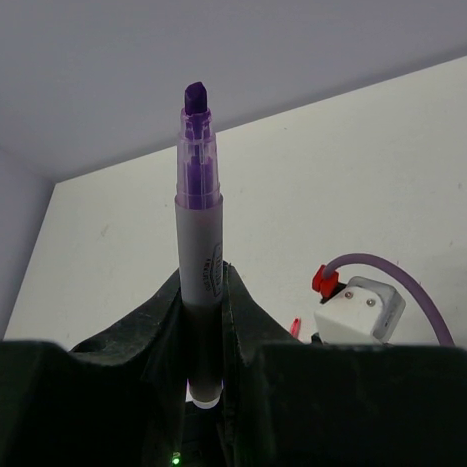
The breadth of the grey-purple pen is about 1 cm.
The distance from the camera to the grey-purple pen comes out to 9 cm.
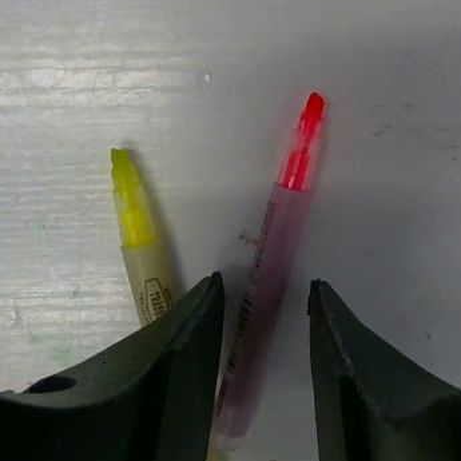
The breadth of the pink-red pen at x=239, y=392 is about 1 cm.
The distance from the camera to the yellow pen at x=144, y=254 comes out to 14 cm.
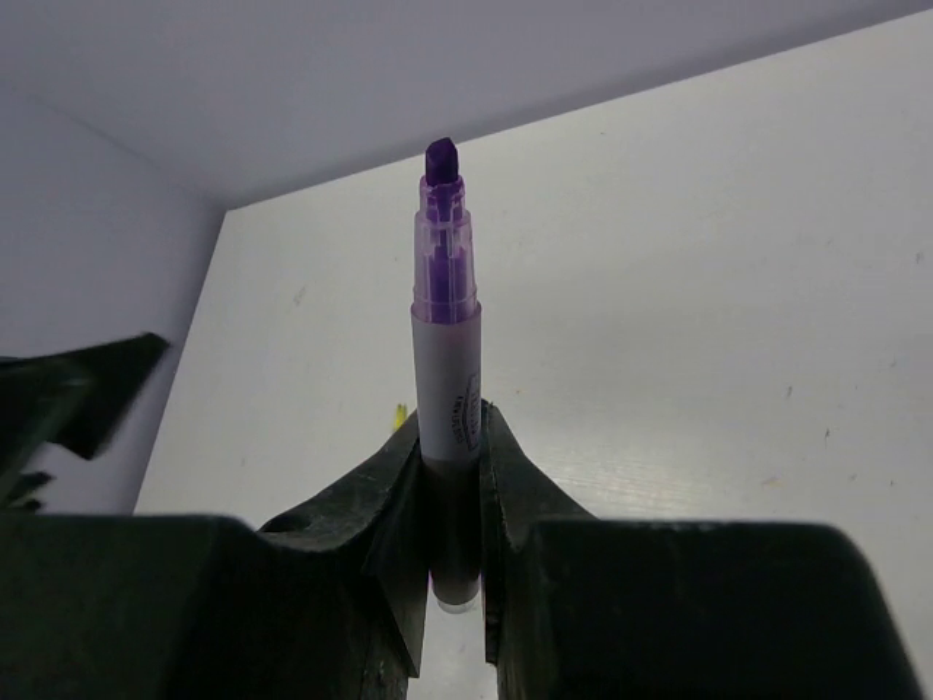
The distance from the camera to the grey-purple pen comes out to 9 cm.
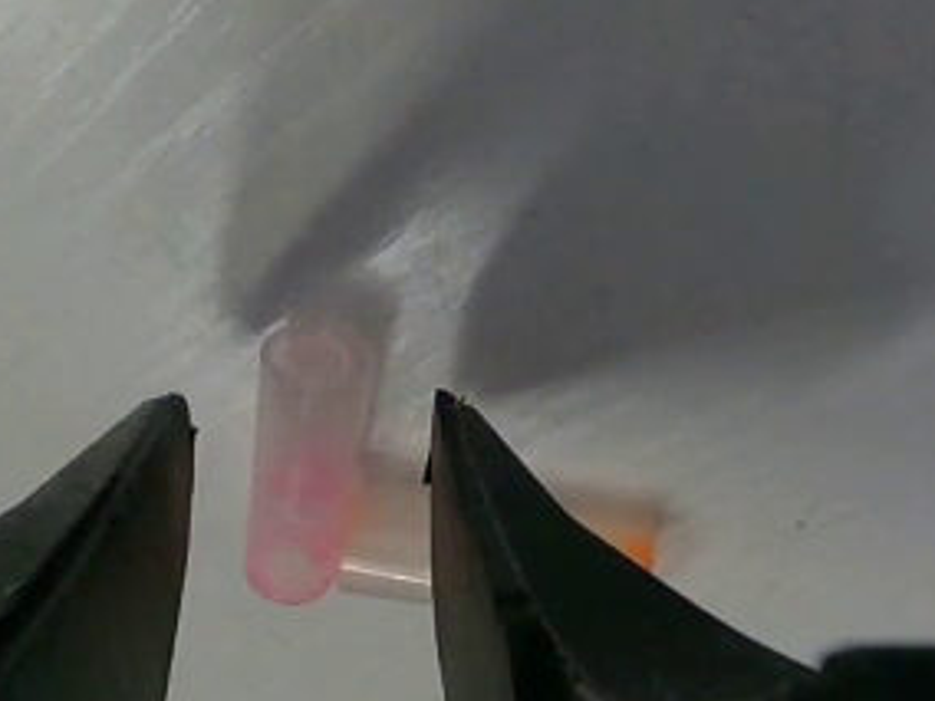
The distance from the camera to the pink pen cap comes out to 16 cm.
